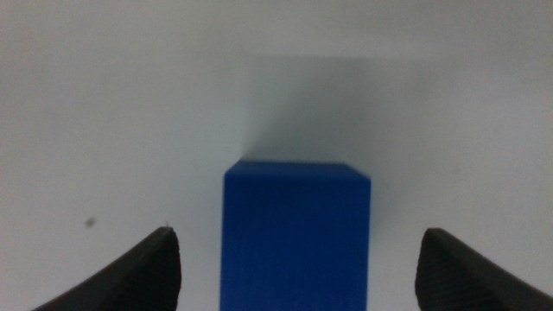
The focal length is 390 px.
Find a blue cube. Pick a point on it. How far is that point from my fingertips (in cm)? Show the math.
Where the fingertips would meet: pixel (295, 262), depth ≈ 11.9 cm
Blue cube: pixel (296, 233), depth ≈ 12.5 cm
Forward = object depth - fingertip depth = 12.5 - 11.9 = 0.6 cm
Right of the fingertips ≈ 0.1 cm
Down from the fingertips ≈ -0.8 cm
Distance = √(forward² + right² + down²) = √(0.6² + 0.1² + (-0.8)²) = 1.0 cm
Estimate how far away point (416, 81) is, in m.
0.17
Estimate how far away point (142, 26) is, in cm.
17.0
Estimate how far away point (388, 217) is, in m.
0.17
